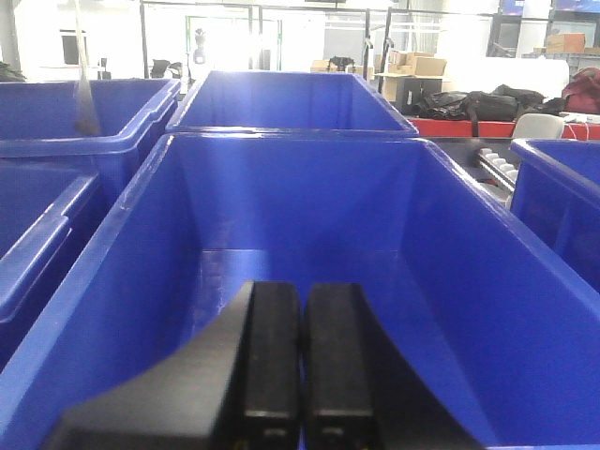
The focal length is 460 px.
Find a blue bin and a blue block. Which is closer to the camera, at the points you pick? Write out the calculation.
Blue bin: pixel (232, 100), depth ≈ 101.7 cm
Blue block: pixel (557, 194), depth ≈ 52.6 cm
Comparison: 52.6 < 101.7
Closer: blue block
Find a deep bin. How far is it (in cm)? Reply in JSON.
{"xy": [490, 316], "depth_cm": 41.9}
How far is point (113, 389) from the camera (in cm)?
7.0
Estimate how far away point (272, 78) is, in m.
1.018
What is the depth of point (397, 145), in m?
0.610
